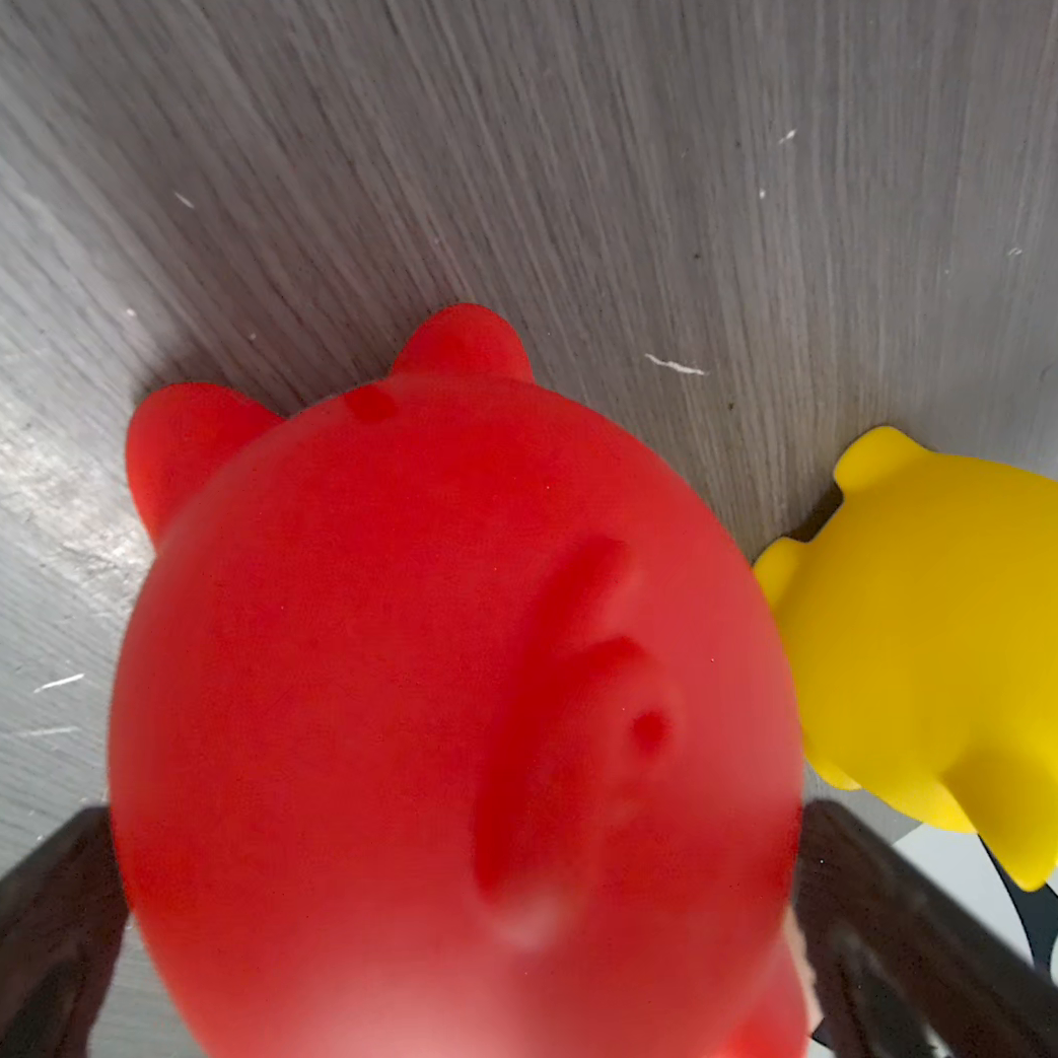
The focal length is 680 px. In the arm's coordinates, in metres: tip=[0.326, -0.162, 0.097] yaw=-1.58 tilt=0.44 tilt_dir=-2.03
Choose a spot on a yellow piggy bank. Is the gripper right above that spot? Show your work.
Yellow piggy bank: at (978, 606)
Where the gripper would land: (304, 477)
Offset right in the picture ≈ 0.168 m
Offset up in the picture ≈ -0.048 m
Picture right, in the arm's axes = (cos(yaw), sin(yaw)) = (cos(-1.58), sin(-1.58)) = (-0.009, -1.000)
Picture up, in the arm's axes = (-sin(yaw), cos(yaw)) = (1.000, -0.009)
Move = offset right · picture right + offset up · picture up = 0.168 · (-0.009, -1.000) + (-0.048) · (1.000, -0.009) = (-0.050, -0.168) m
Goal = tip + move = (0.326, -0.162) + (-0.050, -0.168) = (0.276, -0.330) m
Length of the move = √((-0.050)² + (-0.168)²) = 0.175 m
Lined up (within 0.02 m)? 0.175 ≥ 0.02, so no
